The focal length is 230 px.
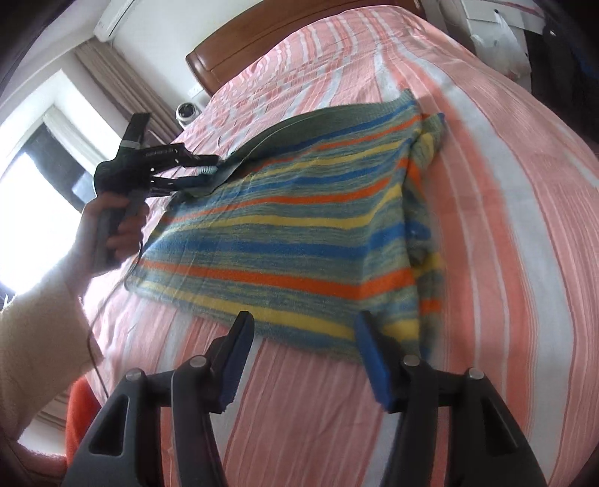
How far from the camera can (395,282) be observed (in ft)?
0.379

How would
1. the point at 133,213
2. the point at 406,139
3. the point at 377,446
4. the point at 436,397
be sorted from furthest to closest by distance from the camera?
the point at 133,213 → the point at 406,139 → the point at 377,446 → the point at 436,397

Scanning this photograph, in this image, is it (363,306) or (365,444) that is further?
(363,306)

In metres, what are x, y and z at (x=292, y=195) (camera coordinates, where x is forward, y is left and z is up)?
(0.206, 0.009, 0.056)

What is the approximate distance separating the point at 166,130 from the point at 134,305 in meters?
2.497

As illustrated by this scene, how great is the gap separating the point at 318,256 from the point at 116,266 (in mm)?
239

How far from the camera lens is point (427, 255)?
117 mm

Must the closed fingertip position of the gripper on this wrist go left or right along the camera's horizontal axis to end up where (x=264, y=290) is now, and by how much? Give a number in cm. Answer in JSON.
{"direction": "left", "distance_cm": 2.8}

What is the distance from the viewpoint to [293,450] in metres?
0.090

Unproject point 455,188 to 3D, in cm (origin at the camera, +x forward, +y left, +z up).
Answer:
(13.4, -11.0, 4.8)

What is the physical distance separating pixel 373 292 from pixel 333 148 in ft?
0.526

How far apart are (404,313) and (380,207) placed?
7.4 centimetres

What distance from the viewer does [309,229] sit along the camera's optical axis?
0.570 feet

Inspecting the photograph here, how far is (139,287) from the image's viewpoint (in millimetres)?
263

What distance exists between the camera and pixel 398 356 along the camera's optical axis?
0.256 feet

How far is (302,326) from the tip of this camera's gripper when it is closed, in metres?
0.005

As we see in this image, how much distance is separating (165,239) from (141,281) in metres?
0.070

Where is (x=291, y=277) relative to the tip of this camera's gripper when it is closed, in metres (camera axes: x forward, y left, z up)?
(0.028, 0.009, 0.023)

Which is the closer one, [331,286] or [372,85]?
[331,286]

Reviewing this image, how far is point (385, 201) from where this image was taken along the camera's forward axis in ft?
0.476

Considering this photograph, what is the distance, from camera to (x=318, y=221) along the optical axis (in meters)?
0.174

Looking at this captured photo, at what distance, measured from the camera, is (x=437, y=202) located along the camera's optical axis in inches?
5.30

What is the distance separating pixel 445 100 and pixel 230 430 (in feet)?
1.164

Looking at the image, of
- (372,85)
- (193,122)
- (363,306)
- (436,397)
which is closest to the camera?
(436,397)

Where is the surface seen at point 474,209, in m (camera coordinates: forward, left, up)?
(0.119, -0.114, 0.031)

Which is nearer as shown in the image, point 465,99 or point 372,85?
point 465,99

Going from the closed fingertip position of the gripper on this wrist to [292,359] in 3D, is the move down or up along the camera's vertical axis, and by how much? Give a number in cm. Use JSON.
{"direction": "down", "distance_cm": 2.2}
